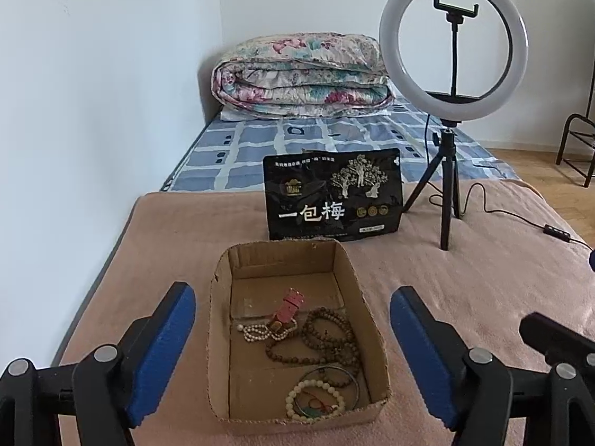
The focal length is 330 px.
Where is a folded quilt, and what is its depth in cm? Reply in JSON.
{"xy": [300, 76], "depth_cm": 118.5}
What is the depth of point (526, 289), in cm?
41.8
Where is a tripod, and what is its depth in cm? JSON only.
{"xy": [452, 93], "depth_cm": 46.4}
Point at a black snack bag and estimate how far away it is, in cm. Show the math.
Location: (333, 195)
Endpoints: (265, 200), (402, 192)
Span in the image = √((402 - 265)² + (200 - 192)²) = 137 px
Physical span ≈ 23.7 cm
Depth = focal length × physical span / span in the image = 330 × 23.7 / 137 = 57.1 cm
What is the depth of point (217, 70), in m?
1.11
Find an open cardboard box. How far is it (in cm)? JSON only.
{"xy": [374, 336], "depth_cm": 32.6}
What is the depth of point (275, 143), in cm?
101.5
